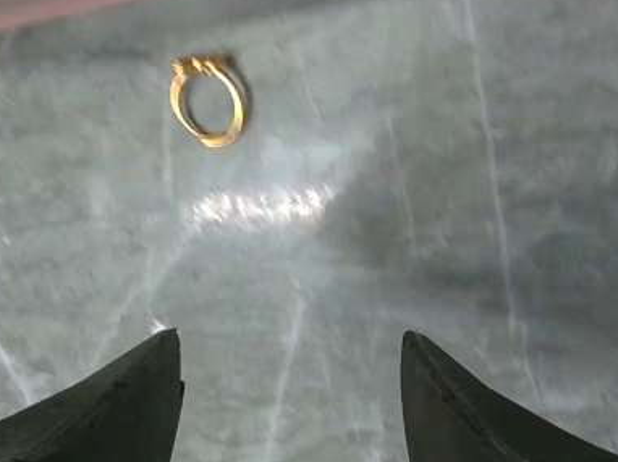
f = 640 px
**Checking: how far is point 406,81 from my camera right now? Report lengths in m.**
0.154

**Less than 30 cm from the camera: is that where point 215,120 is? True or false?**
true

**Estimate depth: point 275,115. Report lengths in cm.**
17.1

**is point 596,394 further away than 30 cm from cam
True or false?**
false

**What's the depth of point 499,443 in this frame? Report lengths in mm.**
80

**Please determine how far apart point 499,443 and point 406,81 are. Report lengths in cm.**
9.7

